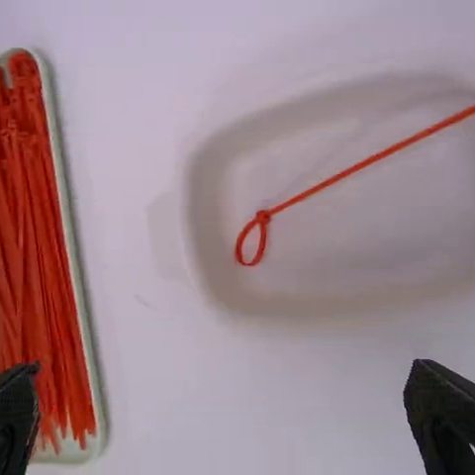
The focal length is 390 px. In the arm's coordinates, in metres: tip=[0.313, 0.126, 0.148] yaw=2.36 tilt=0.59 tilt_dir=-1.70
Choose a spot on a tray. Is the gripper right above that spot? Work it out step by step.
Tray: at (80, 298)
Spot straight below the gripper: (326, 293)
Offset right in the image ≈ -0.204 m
Offset up in the image ≈ -0.012 m
Image right, in the arm's axes = (cos(yaw), sin(yaw)) = (cos(2.36), sin(2.36)) = (-0.710, 0.704)
Image up, in the arm's axes = (-sin(yaw), cos(yaw)) = (-0.704, -0.710)
Move = offset right × image right + offset up × image up = -0.204 × (-0.710, 0.704) + (-0.012) × (-0.704, -0.710) = (0.153, -0.135) m
Target = tip + move = (0.313, 0.126) + (0.153, -0.135) = (0.466, -0.009) m
Length of the move = √(0.153² + (-0.135)²) = 0.204 m
Lined up (within 0.02 m)? 0.204 ≥ 0.02, so no
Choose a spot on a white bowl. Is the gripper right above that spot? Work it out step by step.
White bowl: at (202, 183)
Spot straight below the gripper: (326, 293)
Offset right in the image ≈ -0.090 m
Offset up in the image ≈ 0.080 m
Image right, in the arm's axes = (cos(yaw), sin(yaw)) = (cos(2.36), sin(2.36)) = (-0.710, 0.704)
Image up, in the arm's axes = (-sin(yaw), cos(yaw)) = (-0.704, -0.710)
Move = offset right × image right + offset up × image up = -0.090 × (-0.710, 0.704) + 0.080 × (-0.704, -0.710) = (0.008, -0.120) m
Target = tip + move = (0.313, 0.126) + (0.008, -0.120) = (0.321, 0.006) m
Length of the move = √(0.008² + (-0.120)²) = 0.120 m
Lined up (within 0.02 m)? 0.120 ≥ 0.02, so no
